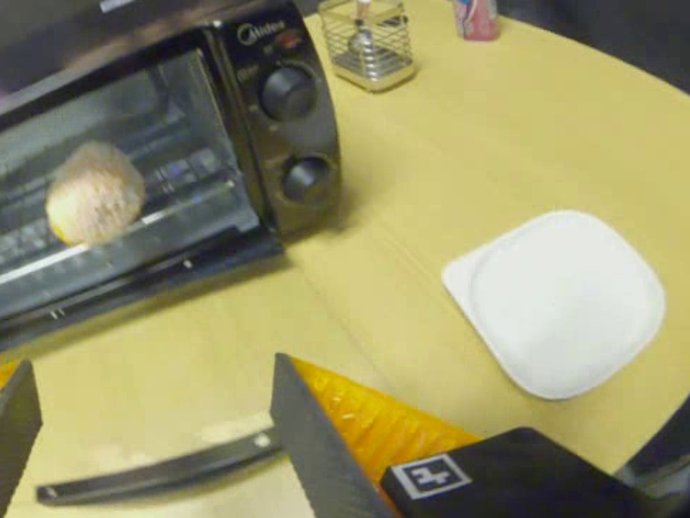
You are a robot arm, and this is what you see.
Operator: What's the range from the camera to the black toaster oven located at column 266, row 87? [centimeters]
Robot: 24.1 cm
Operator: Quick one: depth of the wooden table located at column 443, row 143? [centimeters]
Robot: 43.3 cm
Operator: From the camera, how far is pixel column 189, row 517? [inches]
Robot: 8.7 in
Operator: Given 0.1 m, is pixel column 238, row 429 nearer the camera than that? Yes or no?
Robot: no
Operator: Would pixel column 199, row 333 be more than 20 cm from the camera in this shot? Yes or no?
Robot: yes
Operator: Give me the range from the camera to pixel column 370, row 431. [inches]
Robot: 4.4 in
